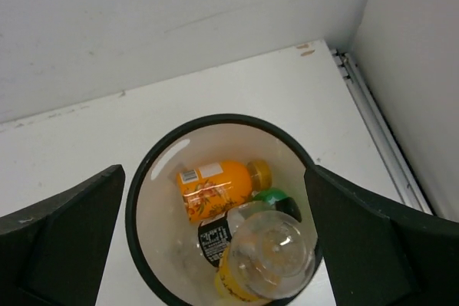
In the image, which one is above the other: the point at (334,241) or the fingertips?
The fingertips
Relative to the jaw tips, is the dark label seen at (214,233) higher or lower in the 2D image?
Lower
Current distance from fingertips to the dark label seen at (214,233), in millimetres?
202 millimetres
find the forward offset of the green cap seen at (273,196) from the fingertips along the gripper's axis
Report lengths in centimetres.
8.6 centimetres
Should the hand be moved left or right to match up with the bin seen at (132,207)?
Left
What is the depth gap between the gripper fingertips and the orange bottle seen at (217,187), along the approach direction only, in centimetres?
10.2 centimetres
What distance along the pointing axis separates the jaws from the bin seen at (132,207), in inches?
2.2 inches
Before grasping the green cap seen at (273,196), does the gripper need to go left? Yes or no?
No
